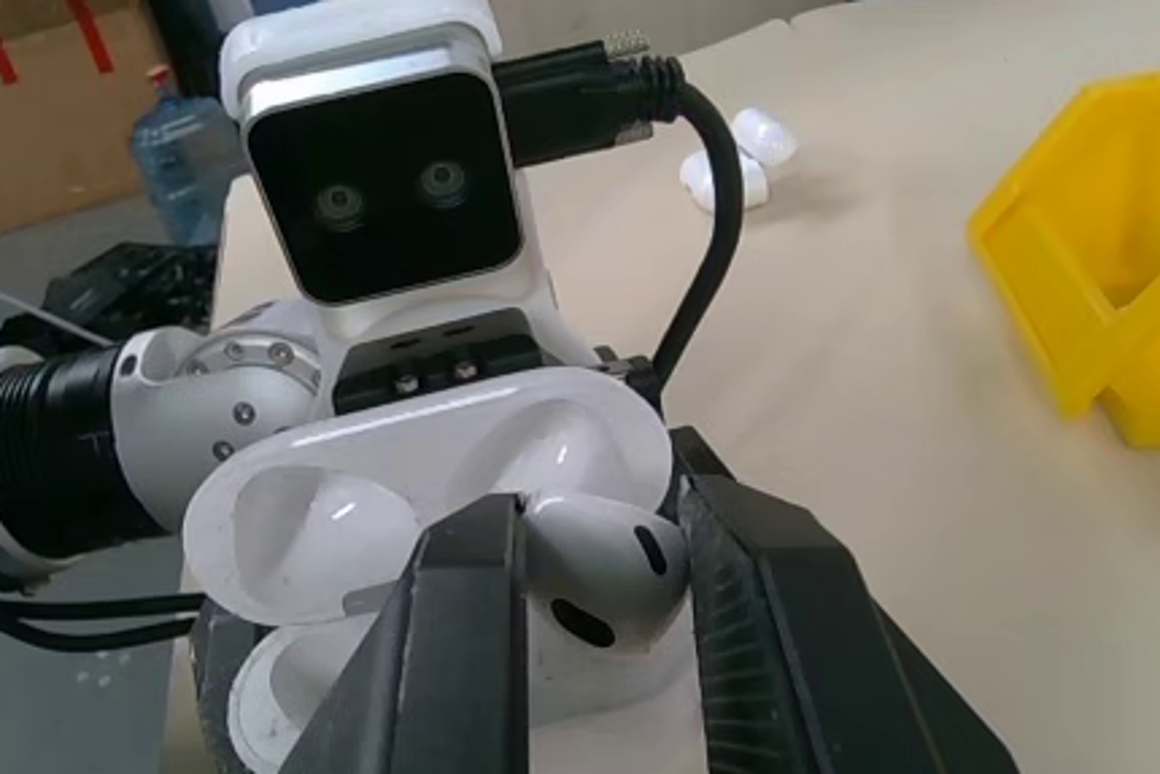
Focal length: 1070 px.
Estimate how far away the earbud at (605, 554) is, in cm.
10.6
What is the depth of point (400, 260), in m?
0.192
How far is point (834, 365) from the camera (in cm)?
40.3
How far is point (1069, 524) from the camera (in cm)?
31.2
